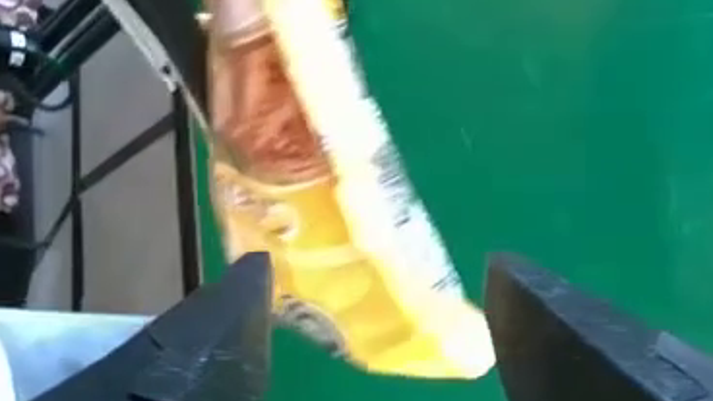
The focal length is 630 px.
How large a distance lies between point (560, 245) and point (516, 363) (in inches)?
8.40

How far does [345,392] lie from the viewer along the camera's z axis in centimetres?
35.6

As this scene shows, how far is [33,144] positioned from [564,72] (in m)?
2.936

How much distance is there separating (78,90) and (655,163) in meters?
2.816

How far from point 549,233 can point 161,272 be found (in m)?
1.897

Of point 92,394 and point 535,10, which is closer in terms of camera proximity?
point 92,394

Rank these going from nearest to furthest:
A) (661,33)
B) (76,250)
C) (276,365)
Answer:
1. (661,33)
2. (276,365)
3. (76,250)

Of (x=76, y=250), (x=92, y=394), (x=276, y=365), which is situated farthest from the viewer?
(x=76, y=250)

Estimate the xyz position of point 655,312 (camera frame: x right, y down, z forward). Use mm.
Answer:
(123, 46, 266)

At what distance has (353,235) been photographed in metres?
0.146

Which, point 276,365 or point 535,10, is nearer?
point 535,10

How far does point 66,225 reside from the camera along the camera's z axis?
8.252ft

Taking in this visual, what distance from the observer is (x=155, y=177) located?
217.3cm

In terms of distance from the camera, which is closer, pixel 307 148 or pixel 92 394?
pixel 92 394

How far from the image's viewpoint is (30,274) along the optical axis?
256.4 centimetres

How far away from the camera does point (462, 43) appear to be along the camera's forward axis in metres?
0.352

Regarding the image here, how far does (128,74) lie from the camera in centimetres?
245.1

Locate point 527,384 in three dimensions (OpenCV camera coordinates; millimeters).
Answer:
(24, 26, 90)

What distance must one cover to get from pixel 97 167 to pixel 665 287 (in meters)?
2.476

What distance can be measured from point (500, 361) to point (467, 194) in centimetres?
23.4

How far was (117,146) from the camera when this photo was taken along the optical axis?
2388 mm

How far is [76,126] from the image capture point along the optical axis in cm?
264.0

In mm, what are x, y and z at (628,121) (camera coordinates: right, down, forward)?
(122, -36, 287)
